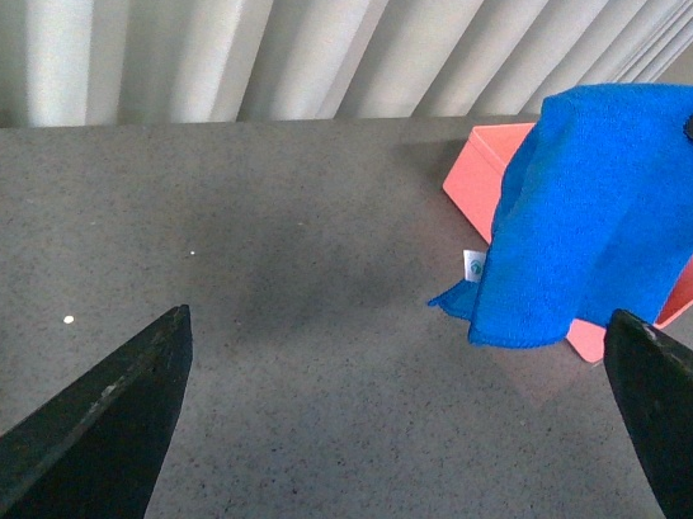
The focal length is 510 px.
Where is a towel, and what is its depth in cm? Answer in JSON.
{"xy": [602, 229], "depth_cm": 32.7}
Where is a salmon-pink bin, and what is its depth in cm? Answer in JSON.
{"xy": [481, 182], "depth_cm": 68.1}
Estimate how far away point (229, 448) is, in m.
0.38
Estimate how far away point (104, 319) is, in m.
0.41
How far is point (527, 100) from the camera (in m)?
1.02
